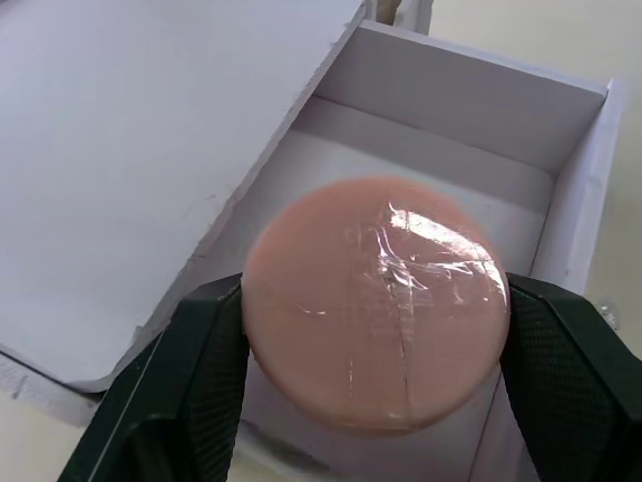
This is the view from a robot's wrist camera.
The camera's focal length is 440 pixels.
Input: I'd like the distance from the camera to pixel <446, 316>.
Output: 3.1 inches.
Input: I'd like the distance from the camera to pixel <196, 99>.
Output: 5.0 inches.
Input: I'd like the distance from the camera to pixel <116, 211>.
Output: 4.2 inches.
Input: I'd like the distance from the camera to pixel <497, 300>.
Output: 3.1 inches.
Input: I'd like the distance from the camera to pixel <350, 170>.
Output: 6.3 inches.
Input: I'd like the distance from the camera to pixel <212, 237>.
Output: 4.1 inches.
